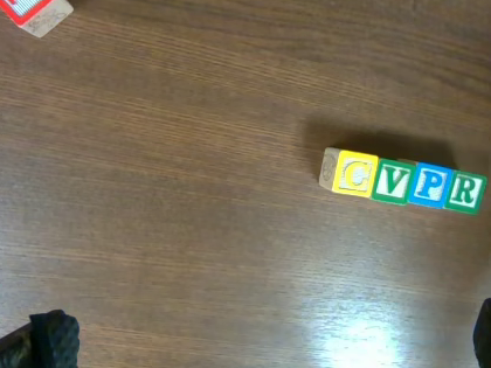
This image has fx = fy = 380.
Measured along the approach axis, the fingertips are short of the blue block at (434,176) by 0.183m.
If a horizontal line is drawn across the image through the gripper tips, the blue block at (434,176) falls above it.
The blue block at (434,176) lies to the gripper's right.
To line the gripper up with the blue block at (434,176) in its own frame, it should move 0.124m to the right and 0.037m down.
